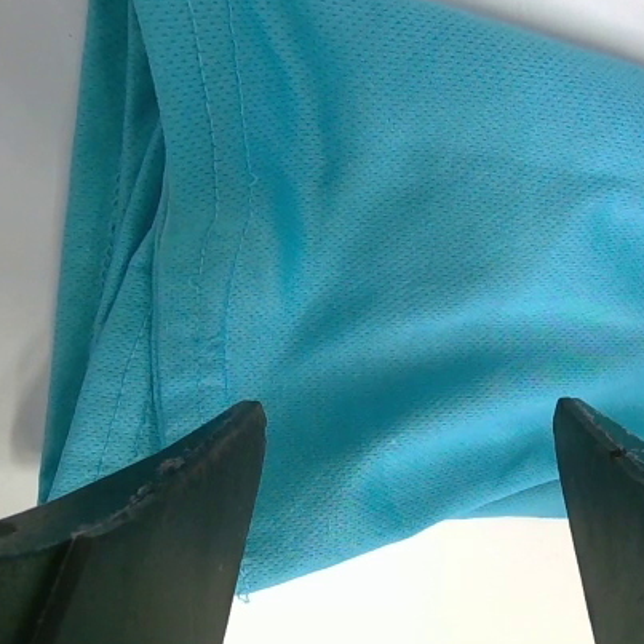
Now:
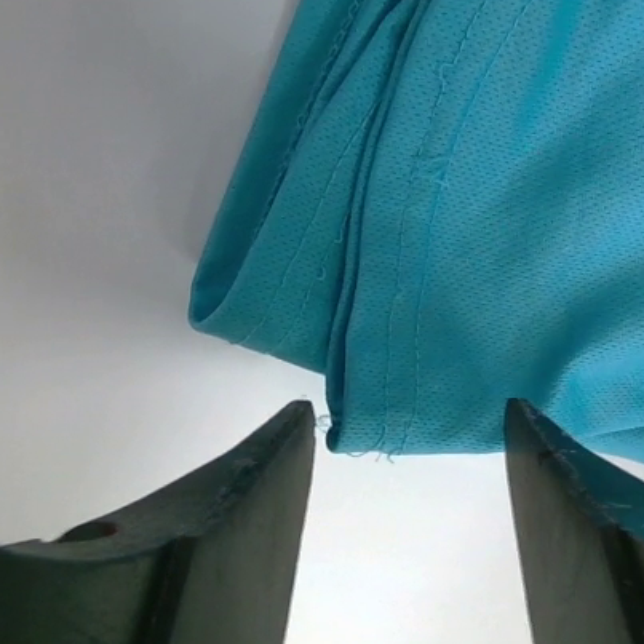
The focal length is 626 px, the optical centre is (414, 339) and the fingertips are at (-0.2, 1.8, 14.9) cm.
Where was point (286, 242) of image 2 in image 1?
[95, 438]
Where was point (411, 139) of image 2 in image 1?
[184, 331]
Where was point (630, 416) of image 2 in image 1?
[467, 497]
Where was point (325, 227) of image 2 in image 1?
[129, 418]
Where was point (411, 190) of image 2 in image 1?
[199, 367]
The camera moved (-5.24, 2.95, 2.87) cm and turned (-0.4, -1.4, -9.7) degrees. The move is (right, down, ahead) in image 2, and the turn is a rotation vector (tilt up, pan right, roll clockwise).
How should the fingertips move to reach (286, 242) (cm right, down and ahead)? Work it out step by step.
In image 1: (95, 438)
Lens distortion: small
With the camera's turn undone = (95, 438) rotated by (0.4, 1.4, 9.7) degrees = (103, 379)
Disparity in x = 103 - 286 = -183 px
Pixels from centre = 103 - 414 = -311 px
Depth = (focal length * move right - pixels from centre * move ahead) / disparity = (626 * (-5.24) - (-311) * 2.87) / (-183) = (-3280.24 - (-892.57)) / (-183) = -2387.67 / (-183) = 13.0 cm
Right of the camera = (x - centre x) * depth / focal length = (286 - 414) * 13.0 / 626 = -2.7 cm
Down from the camera = (y - centre y) * depth / focal length = (242 - 339) * 13.0 / 626 = -2.0 cm
Offset = (right, down, depth) - fingertips = (-2.7, -2.0, 13.0) - (-0.2, 1.8, 14.9) = (-2.5, -3.8, -1.9) cm
Would the fingertips close on that exact spot? no
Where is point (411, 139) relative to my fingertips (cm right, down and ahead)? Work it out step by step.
In image 1: (184, 331)
Lens distortion: small
With the camera's turn undone = (184, 331) rotated by (0.4, 1.4, 9.7) degrees = (206, 290)
Disparity in x = 206 - 411 = -205 px
Pixels from centre = 206 - 414 = -208 px
Depth = (focal length * move right - pixels from centre * move ahead) / disparity = (626 * (-5.24) - (-208) * 2.87) / (-205) = (-3280.24 - (-596.96)) / (-205) = -2683.28 / (-205) = 13.1 cm
Right of the camera = (x - centre x) * depth / focal length = (411 - 414) * 13.1 / 626 = -0.1 cm
Down from the camera = (y - centre y) * depth / focal length = (139 - 339) * 13.1 / 626 = -4.2 cm
Offset = (right, down, depth) - fingertips = (-0.1, -4.2, 13.1) - (-0.2, 1.8, 14.9) = (0.1, -6.0, -1.8) cm
Would the fingertips close on that exact spot? no
